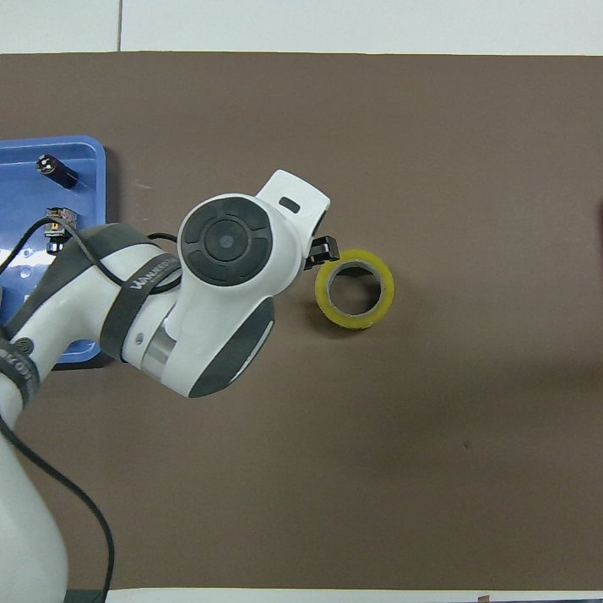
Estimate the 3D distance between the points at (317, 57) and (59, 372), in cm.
60.9
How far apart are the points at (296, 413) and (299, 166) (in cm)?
36.9
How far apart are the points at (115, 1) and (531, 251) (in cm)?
75.8
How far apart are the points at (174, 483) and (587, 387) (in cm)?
61.3
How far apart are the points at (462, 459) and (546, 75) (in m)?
0.595
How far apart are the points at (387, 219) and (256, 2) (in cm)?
40.6
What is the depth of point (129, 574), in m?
0.811
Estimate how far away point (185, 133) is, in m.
0.887
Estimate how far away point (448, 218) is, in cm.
87.4
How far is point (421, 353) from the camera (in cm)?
84.7
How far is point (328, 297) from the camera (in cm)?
81.7
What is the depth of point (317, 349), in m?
0.849
